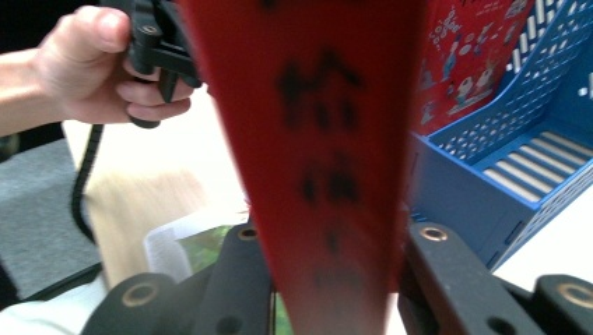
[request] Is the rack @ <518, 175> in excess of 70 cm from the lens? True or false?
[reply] false
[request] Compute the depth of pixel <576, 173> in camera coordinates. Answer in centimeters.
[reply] 20.4 cm
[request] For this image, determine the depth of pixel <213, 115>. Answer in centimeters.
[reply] 43.5 cm
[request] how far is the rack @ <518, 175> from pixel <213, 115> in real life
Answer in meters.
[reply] 0.383 m
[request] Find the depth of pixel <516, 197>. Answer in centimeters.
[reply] 18.8 cm
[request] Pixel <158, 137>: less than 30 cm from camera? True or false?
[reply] false
